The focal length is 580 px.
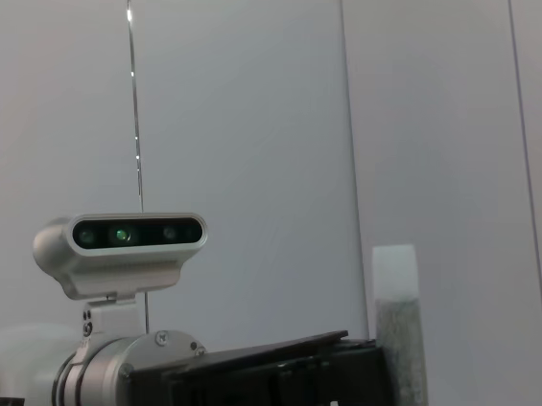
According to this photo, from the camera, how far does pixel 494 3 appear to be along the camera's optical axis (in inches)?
23.94

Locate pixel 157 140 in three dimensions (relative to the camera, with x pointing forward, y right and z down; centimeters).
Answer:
(86.0, -16.6, -9.2)

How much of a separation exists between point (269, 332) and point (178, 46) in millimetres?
455

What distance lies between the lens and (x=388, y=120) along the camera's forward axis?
2.727 ft

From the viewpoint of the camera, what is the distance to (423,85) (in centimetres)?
74.3

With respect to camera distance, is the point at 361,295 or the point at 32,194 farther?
the point at 361,295

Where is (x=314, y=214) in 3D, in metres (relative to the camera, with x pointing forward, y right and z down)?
(0.927, 0.069, 0.018)

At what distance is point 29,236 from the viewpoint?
796 millimetres

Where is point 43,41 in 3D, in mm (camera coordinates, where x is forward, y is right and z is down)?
(822, -314, -224)

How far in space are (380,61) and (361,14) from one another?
0.329ft

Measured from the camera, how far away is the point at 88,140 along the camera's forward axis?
82.9 centimetres

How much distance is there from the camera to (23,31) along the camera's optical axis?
2.675ft

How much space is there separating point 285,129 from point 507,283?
1.435 ft

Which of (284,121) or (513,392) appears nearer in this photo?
(513,392)

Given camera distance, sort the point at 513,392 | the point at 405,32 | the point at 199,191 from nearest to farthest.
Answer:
the point at 513,392 < the point at 405,32 < the point at 199,191

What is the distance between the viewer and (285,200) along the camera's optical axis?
913 mm

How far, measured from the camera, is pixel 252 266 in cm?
89.0

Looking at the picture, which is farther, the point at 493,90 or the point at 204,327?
the point at 204,327

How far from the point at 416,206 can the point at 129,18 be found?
0.492 meters

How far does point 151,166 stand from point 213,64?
0.184 metres

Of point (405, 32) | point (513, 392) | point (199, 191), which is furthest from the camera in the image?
point (199, 191)

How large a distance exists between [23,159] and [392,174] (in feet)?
1.667

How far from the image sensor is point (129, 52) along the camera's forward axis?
0.855 metres
